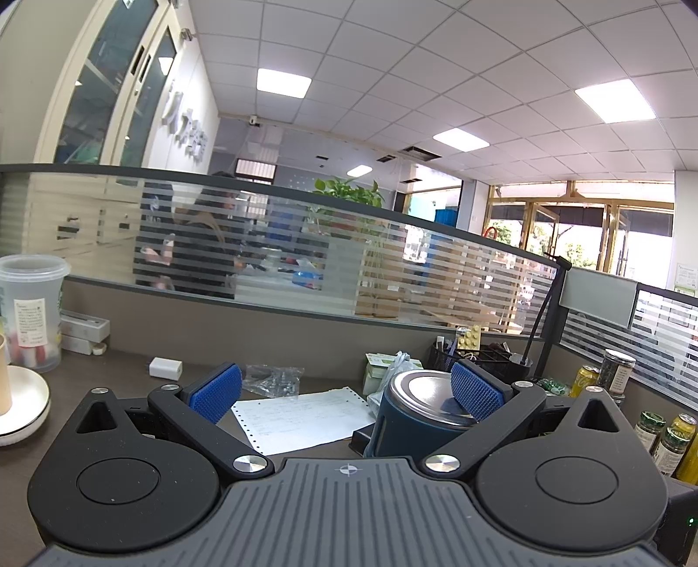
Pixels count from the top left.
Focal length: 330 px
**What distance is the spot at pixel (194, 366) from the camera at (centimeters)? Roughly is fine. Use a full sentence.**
From where the picture was taken, the spot at pixel (194, 366) is about 52 centimeters away.

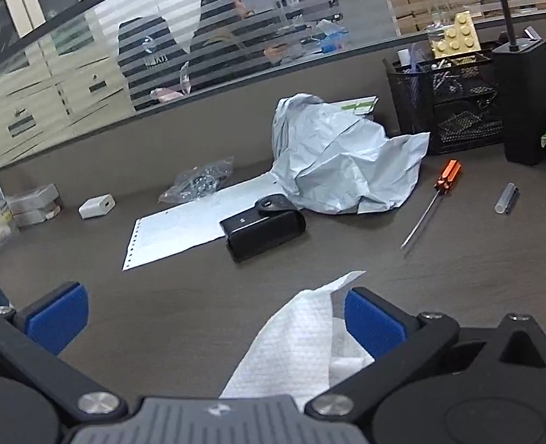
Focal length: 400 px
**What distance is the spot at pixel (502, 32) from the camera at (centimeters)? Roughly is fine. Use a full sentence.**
From where the picture was taken, the spot at pixel (502, 32) is about 44 centimeters away.

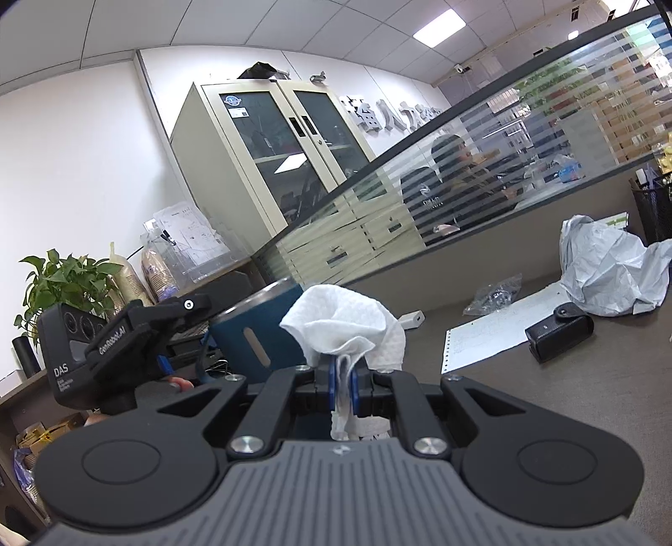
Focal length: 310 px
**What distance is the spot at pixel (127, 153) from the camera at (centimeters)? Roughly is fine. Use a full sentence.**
From where the picture was taken, the spot at pixel (127, 153) is about 106 centimeters away.

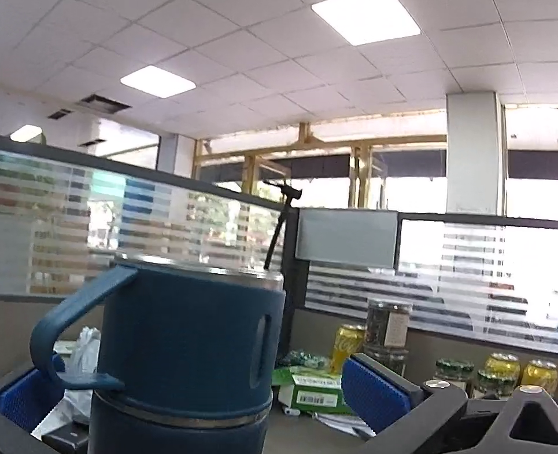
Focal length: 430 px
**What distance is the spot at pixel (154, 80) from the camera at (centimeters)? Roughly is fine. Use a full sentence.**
From where the picture was taken, the spot at pixel (154, 80) is about 386 centimeters away.

